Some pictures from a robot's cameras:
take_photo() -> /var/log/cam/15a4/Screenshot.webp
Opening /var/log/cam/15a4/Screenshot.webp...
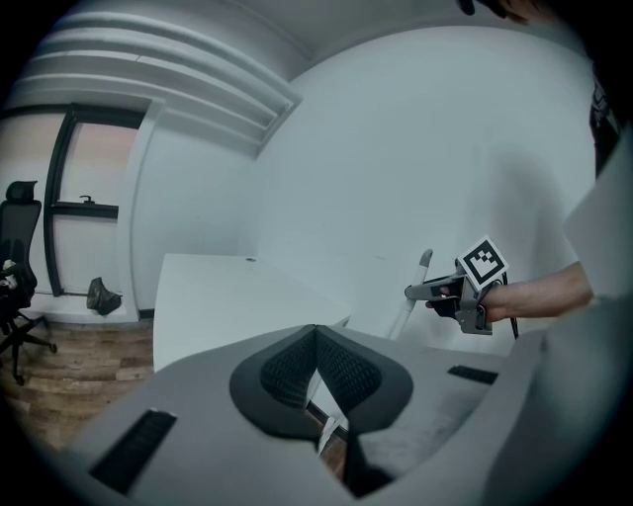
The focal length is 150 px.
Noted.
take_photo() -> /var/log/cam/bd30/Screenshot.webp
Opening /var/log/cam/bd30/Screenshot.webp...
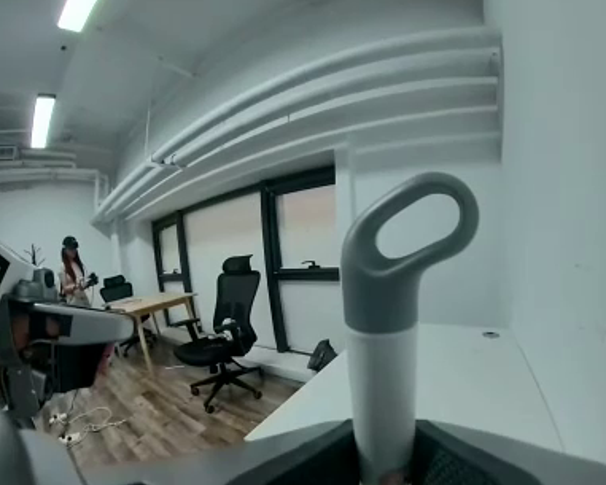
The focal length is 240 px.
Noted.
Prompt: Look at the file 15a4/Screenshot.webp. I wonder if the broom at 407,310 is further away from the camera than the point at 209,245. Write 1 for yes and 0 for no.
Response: 0

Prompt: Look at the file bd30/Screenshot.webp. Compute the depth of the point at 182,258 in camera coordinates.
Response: Approximately 344 cm.

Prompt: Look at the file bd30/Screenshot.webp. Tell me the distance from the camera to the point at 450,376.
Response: Estimated at 48 cm.

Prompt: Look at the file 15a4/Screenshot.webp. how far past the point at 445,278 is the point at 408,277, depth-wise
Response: About 20 cm.

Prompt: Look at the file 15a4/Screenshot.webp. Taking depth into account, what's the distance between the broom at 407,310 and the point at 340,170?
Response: Straight line: 63 cm.

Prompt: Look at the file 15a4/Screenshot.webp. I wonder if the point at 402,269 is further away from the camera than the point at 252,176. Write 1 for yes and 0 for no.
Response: 0

